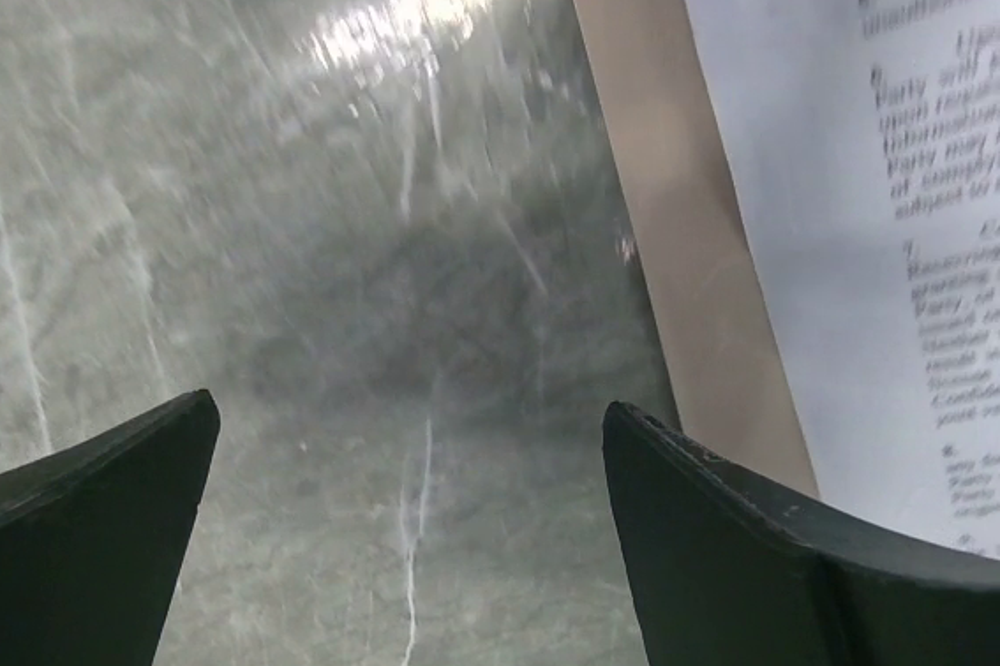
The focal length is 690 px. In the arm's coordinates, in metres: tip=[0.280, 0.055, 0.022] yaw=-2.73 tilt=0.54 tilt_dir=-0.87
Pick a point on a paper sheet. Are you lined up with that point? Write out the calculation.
Paper sheet: pixel (845, 22)
Where the gripper would land: (419, 386)
Error right in the picture ≈ 0.077 m
Error up in the picture ≈ 0.078 m
Picture right, in the arm's axes = (cos(yaw), sin(yaw)) = (cos(-2.73), sin(-2.73)) = (-0.916, -0.400)
Picture up, in the arm's axes = (-sin(yaw), cos(yaw)) = (0.400, -0.916)
Move = error right · picture right + error up · picture up = 0.077 · (-0.916, -0.400) + 0.078 · (0.400, -0.916) = (-0.039, -0.102) m
Target = tip + move = (0.280, 0.055) + (-0.039, -0.102) = (0.241, -0.047) m
Length of the move = √((-0.039)² + (-0.102)²) = 0.109 m
Lined up (within 0.02 m)? 0.109 ≥ 0.02, so no
